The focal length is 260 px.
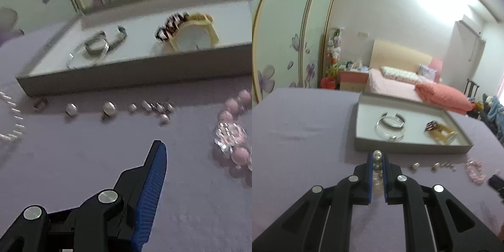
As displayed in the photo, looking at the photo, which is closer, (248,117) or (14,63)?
(248,117)

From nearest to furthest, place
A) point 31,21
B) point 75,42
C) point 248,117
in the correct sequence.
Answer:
point 248,117 < point 75,42 < point 31,21

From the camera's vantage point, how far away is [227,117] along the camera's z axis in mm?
188

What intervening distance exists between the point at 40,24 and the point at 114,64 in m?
1.28

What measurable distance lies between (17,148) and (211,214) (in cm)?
22.8

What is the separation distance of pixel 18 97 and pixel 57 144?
169mm

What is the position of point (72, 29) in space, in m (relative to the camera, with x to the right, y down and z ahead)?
(-0.105, -0.167, 0.447)

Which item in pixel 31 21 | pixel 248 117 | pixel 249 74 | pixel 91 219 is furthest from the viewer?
pixel 31 21

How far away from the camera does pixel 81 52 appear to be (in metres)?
0.39

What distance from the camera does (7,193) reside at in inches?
9.65

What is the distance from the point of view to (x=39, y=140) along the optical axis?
11.06 inches

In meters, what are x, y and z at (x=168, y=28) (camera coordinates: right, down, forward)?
(0.047, -0.115, 0.291)

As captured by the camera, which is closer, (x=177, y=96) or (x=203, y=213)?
(x=203, y=213)

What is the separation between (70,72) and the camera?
28.8 centimetres

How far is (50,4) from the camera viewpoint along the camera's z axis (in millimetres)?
1397

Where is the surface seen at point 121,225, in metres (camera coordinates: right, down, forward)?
(-0.003, 0.031, 0.078)

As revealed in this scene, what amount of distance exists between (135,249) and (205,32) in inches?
8.59

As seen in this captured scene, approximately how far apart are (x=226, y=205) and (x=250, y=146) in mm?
47

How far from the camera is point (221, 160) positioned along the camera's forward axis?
17.3 centimetres

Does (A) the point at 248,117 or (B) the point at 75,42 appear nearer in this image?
(A) the point at 248,117

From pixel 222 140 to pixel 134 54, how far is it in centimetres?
18.4

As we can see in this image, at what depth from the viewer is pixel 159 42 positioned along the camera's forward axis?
31.8 cm

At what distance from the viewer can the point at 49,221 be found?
0.08m
